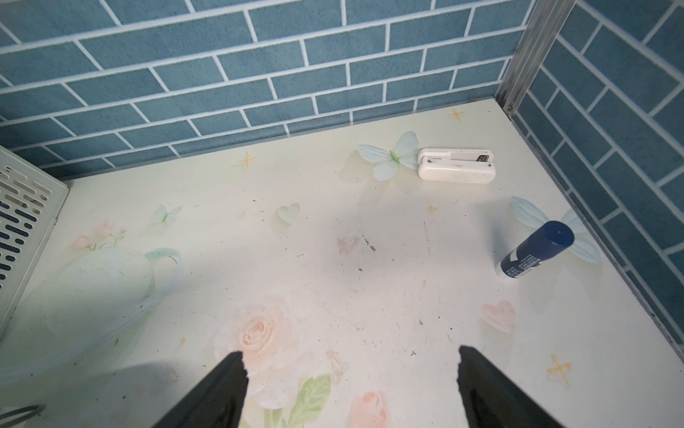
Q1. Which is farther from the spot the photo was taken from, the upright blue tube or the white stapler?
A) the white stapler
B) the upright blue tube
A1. A

